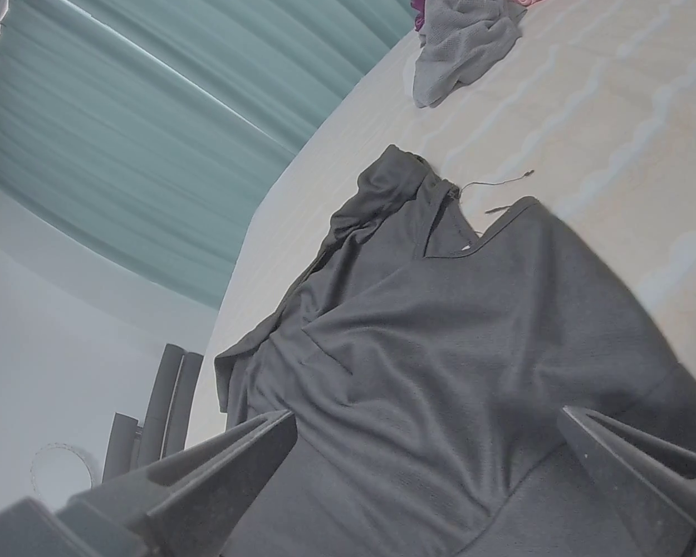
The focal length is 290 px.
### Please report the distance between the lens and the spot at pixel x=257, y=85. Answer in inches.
roughly 54.8 in

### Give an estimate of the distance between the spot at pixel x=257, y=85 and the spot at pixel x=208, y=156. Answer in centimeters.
roughly 53.4 cm

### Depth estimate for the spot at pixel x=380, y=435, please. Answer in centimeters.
roughly 19.8 cm

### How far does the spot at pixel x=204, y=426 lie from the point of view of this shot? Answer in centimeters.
roughly 65.0 cm

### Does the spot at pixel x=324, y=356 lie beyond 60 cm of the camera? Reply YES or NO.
NO

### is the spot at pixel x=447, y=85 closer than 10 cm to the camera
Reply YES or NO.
NO

